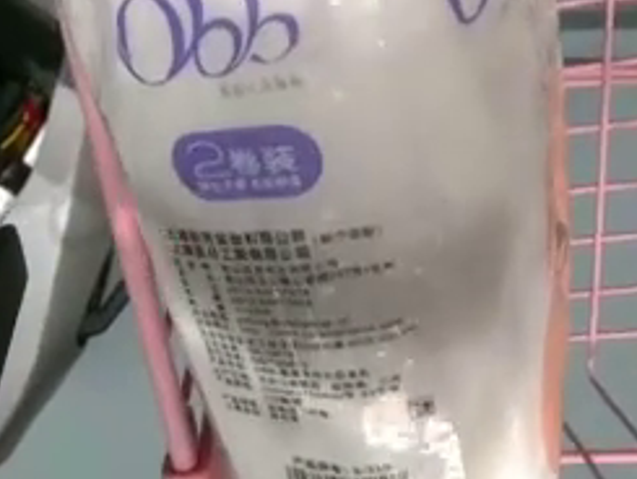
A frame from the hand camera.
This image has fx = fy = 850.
From where this photo was taken, how far away is the surface at (269,105)? Reply in plain English.
It's 13.1 cm away.
Depth estimate for the surface at (292,222), please. Reply in plain English.
Around 13.9 cm.
Camera distance of the surface at (89,316)? Reply in plain English.
Somewhere near 81.3 cm.
Roughly how far is the surface at (323,298) from the surface at (256,313) in the actual scene? Reply in plain English.
Around 1.4 cm.
If you measured from the camera, would the surface at (256,313) or the surface at (152,35) be closer? Reply in plain English.
The surface at (152,35) is nearer.
Tell me the distance from the camera to the surface at (360,321). Reply in plain English.
Estimated at 14.7 cm.
